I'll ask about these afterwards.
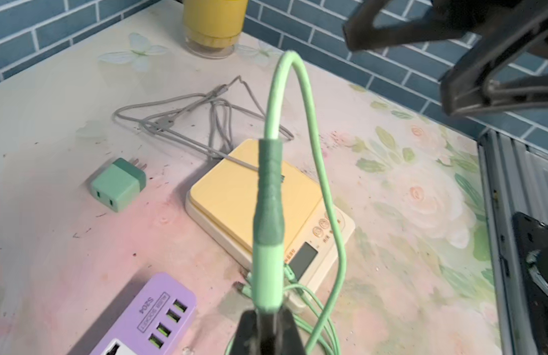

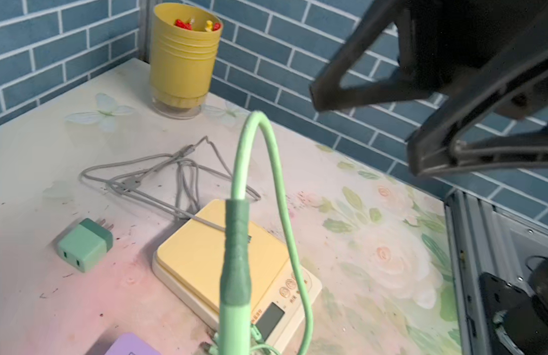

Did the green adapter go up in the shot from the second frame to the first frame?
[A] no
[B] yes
B
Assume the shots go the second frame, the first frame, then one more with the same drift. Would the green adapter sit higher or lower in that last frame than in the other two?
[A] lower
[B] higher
B
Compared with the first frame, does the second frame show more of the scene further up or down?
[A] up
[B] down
A
